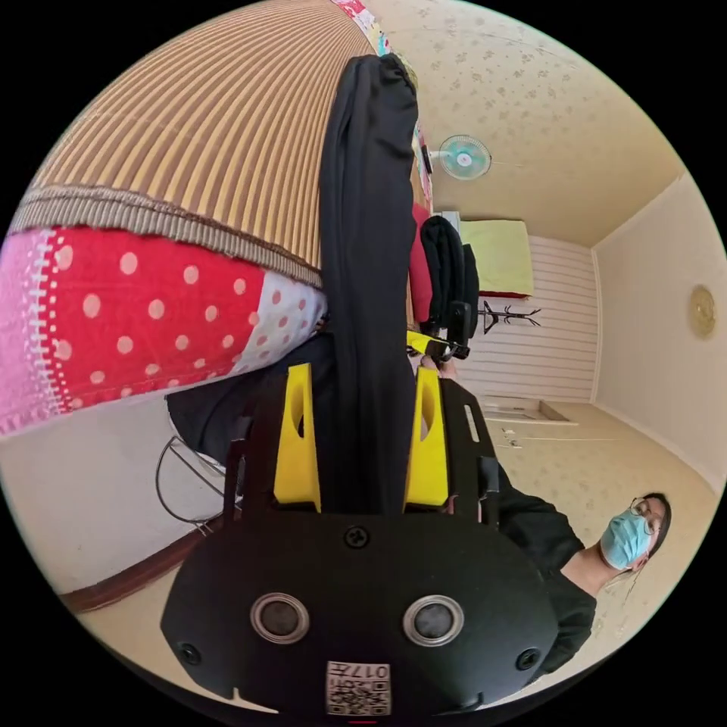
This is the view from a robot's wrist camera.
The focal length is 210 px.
Prompt: If you measured from the camera, would the spot at pixel column 196, row 313 or the spot at pixel column 558, row 363 be closer?
A. the spot at pixel column 558, row 363
B. the spot at pixel column 196, row 313
Response: B. the spot at pixel column 196, row 313

Prompt: If you measured from the camera, would the spot at pixel column 186, row 295 or the spot at pixel column 512, row 390 be closer?
A. the spot at pixel column 512, row 390
B. the spot at pixel column 186, row 295
Response: B. the spot at pixel column 186, row 295

Prompt: If you measured from the camera, would the spot at pixel column 488, row 204 or the spot at pixel column 478, row 340 be closer?
A. the spot at pixel column 478, row 340
B. the spot at pixel column 488, row 204
Response: B. the spot at pixel column 488, row 204

Prompt: Check: the spot at pixel column 182, row 315 nearer than 0.1 feet to camera?
A. No
B. Yes
Response: A. No

